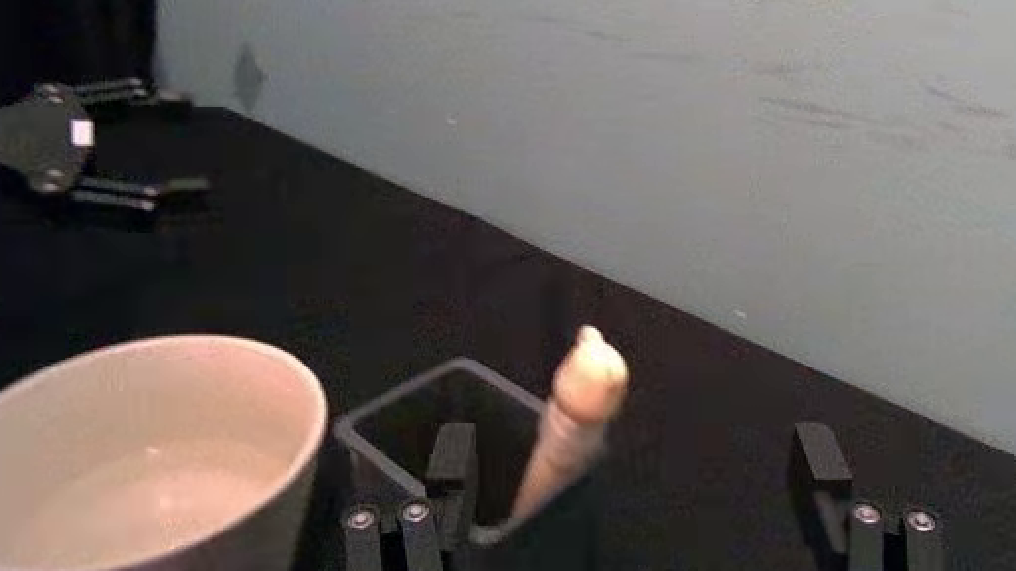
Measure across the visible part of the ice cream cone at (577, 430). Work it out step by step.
Actual span ≈ 1.8 cm
Edge pixels: (540, 418), (604, 440)
Apparent span = √((604 - 540)² + (440 - 418)²) = 68 px
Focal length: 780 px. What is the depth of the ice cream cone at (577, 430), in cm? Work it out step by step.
Distance = focal length × actual span / apparent span = 780 × 1.8 / 68 = 20.6 cm
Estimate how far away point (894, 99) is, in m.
0.420
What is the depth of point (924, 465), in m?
0.407
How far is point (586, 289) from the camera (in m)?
0.555
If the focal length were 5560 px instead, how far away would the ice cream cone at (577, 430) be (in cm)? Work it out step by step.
Distance = focal length × actual span / apparent span = 5560 × 1.8 / 68 = 147.2 cm
